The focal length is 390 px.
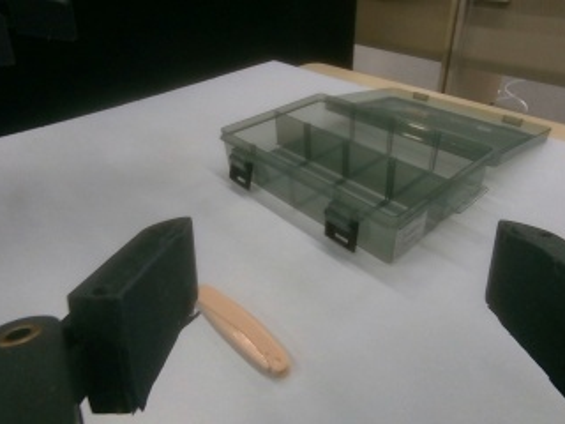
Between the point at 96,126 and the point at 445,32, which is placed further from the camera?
the point at 445,32

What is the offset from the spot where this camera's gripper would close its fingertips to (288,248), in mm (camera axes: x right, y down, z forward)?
(-11, 20, 166)

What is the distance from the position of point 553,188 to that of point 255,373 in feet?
0.948

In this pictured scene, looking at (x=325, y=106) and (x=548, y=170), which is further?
(x=325, y=106)

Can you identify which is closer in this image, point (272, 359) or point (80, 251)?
point (272, 359)

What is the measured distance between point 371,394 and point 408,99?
0.381 m

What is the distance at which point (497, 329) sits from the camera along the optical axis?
8.20 inches

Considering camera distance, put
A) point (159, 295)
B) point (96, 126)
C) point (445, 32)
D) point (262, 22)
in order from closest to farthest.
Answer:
point (159, 295) < point (96, 126) < point (262, 22) < point (445, 32)

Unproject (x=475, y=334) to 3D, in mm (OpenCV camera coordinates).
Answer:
(108, 69, 207)

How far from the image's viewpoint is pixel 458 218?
0.951ft

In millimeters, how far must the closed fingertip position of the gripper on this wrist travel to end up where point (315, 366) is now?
115

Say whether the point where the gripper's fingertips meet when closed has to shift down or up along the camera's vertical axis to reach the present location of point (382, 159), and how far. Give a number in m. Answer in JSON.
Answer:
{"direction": "up", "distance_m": 0.048}

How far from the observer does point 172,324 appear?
8.0 cm

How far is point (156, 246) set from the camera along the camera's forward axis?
0.255 ft

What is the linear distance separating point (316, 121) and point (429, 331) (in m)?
0.265

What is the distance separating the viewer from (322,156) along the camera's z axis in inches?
14.03

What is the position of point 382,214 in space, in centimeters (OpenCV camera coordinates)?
(6.1, 0.2, 23.3)

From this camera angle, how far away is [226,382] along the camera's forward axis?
197 mm

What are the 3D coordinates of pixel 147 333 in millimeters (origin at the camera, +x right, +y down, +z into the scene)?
(-24, 22, 71)

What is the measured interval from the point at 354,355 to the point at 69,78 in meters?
0.612

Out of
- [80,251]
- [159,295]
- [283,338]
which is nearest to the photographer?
[159,295]

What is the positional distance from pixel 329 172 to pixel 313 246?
3.99 inches

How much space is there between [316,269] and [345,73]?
0.479 meters

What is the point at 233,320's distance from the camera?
0.722ft

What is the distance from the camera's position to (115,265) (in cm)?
7.1

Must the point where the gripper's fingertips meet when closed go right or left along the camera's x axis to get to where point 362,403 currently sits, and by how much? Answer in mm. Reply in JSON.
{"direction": "right", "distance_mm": 23}

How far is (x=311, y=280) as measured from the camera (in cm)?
25.0
